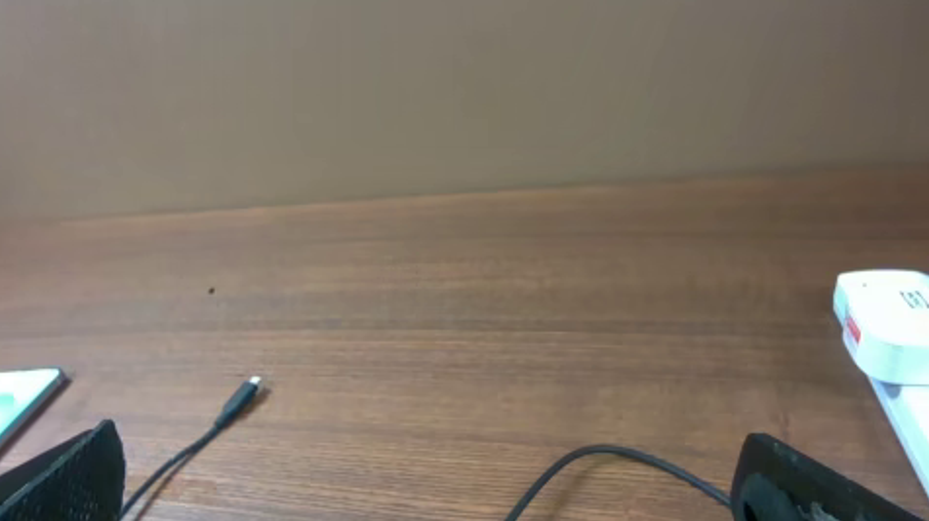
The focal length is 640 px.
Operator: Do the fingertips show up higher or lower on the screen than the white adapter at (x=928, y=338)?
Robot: The fingertips are lower in the image.
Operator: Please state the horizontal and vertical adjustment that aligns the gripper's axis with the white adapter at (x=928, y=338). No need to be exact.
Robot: You'd move 9 inches right and 4 inches down.
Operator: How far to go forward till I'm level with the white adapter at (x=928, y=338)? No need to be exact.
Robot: Around 7 inches forward.
